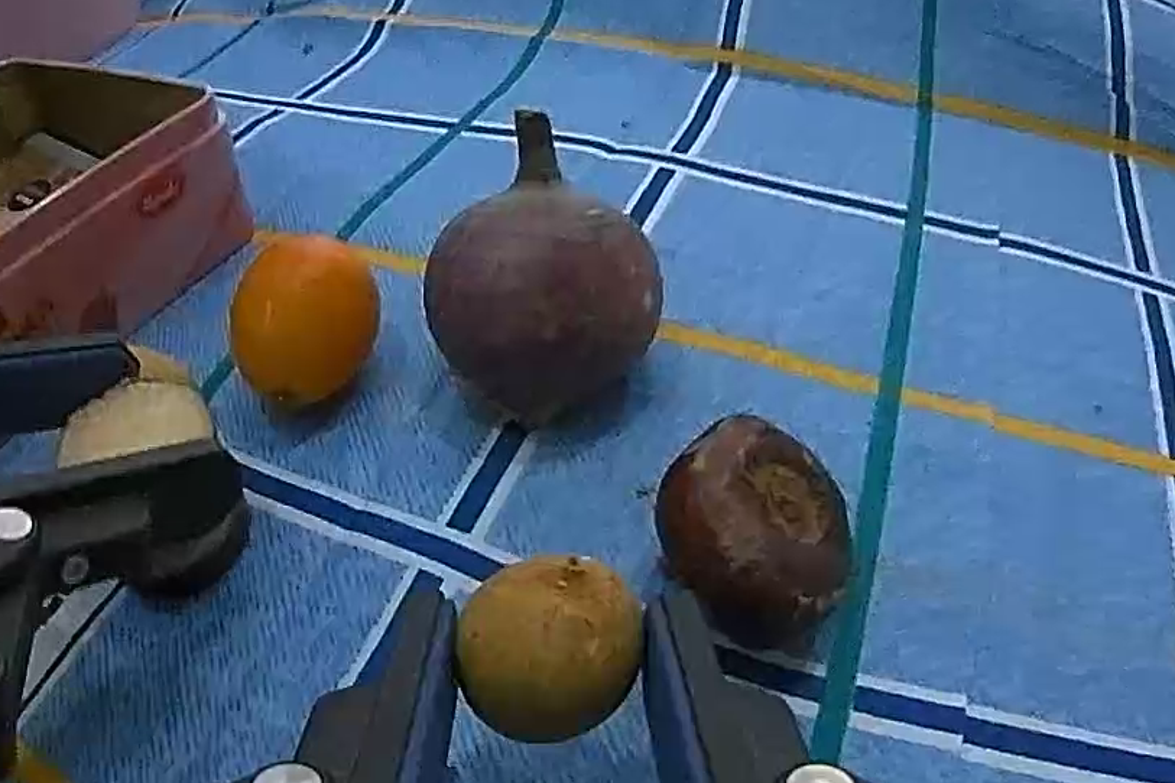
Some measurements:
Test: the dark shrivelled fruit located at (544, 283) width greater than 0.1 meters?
No
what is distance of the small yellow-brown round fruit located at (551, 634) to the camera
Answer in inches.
Somewhere near 4.3 inches.
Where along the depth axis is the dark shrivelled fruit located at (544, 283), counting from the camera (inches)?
About 6.8 inches.
